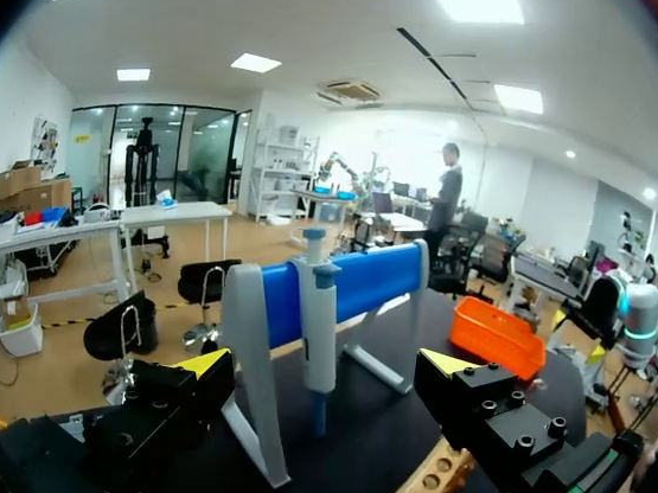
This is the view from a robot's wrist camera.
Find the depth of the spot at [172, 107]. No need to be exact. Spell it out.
three hundred ninety-nine centimetres
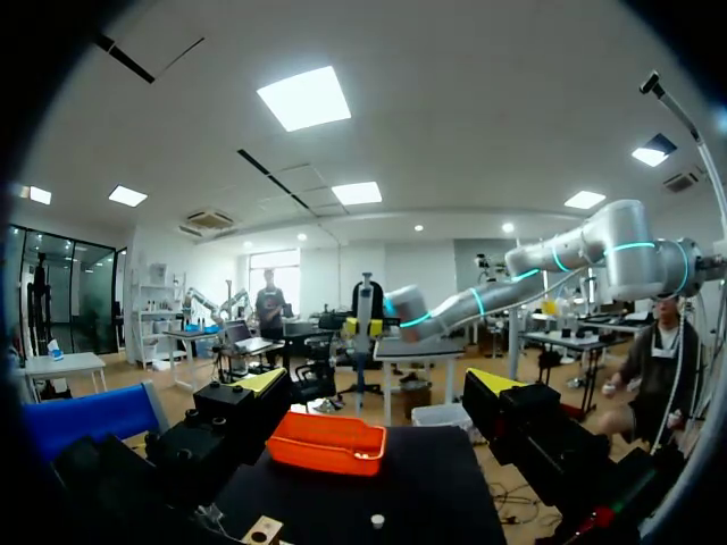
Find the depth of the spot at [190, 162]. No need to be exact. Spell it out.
one hundred seventy-six centimetres
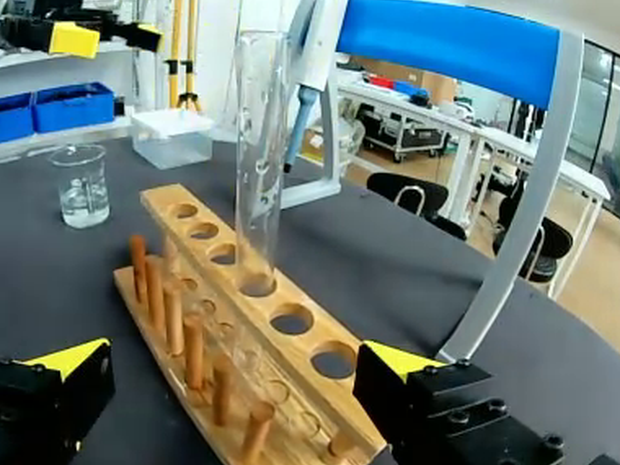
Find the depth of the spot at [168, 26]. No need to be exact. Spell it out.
one hundred forty-seven centimetres
